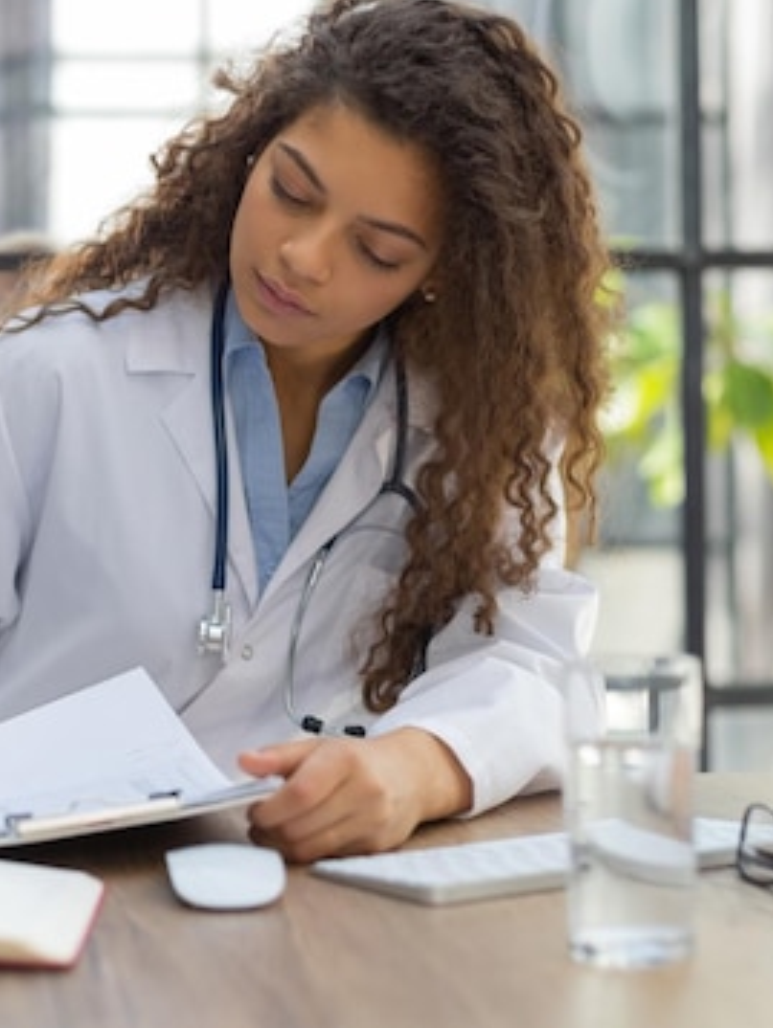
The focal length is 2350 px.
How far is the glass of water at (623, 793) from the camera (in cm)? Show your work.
Edge pixels: (633, 659), (629, 968)
Actual span ≈ 17.6 cm
Span in pixels = sqrt((633 - 629)^2 + (968 - 659)^2) = 309 px
Depth = focal length * actual span / span in pixels = 2350 * 17.6 / 309 = 133.9 cm
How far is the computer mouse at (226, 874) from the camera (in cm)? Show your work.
Edge pixels: (167, 876), (287, 876)
Actual span ≈ 7.7 cm
Span in pixels = 287 - 167 = 120 px
Depth = focal length * actual span / span in pixels = 2350 * 7.7 / 120 = 150.8 cm
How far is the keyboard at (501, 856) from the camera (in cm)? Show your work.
Edge pixels: (331, 880), (740, 829)
Actual span ≈ 27.3 cm
Span in pixels = sqrt((740 - 331)^2 + (880 - 829)^2) = 412 px
Depth = focal length * actual span / span in pixels = 2350 * 27.3 / 412 = 155.7 cm
